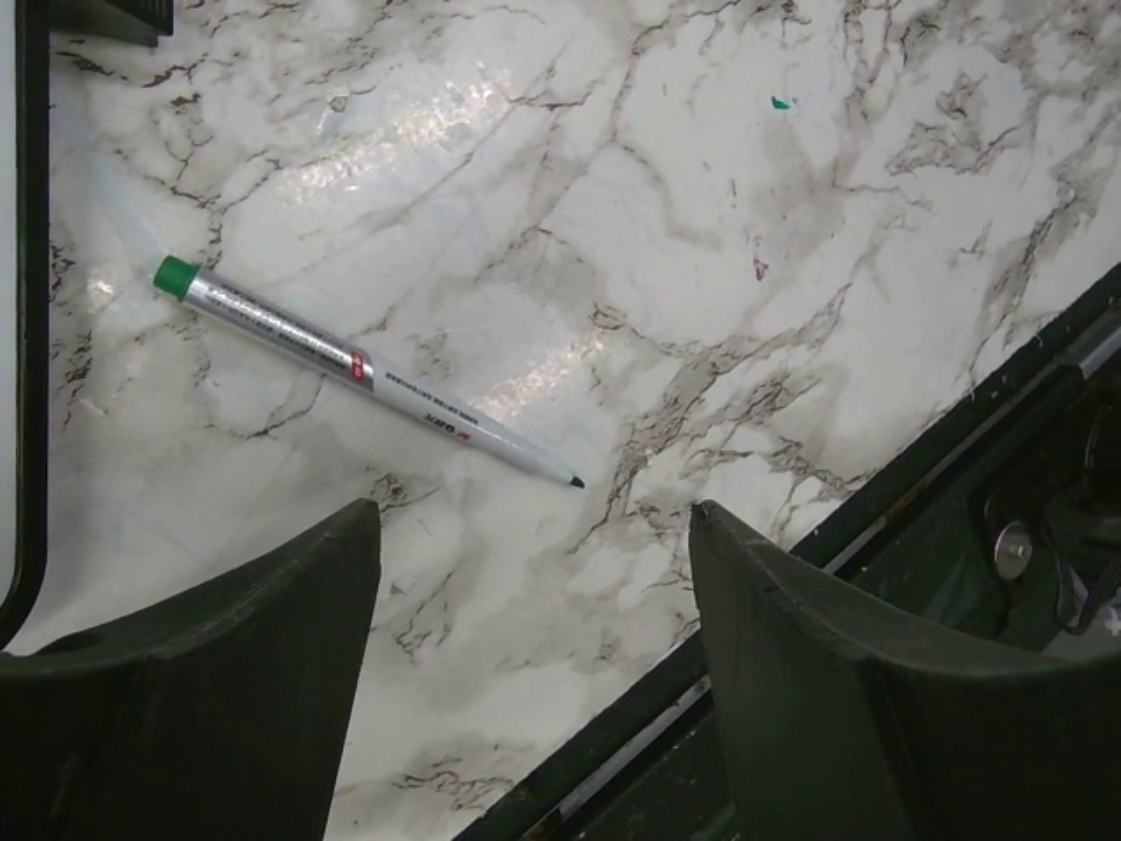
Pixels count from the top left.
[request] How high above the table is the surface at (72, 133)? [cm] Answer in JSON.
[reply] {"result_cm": 0.0}
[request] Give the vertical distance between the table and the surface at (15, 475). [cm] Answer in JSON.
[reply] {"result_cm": 2.0}
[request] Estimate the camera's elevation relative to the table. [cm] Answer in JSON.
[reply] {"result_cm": 20.3}
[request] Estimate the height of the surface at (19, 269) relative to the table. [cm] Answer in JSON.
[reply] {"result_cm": 2.9}
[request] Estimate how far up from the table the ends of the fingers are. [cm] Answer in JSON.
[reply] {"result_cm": 7.0}
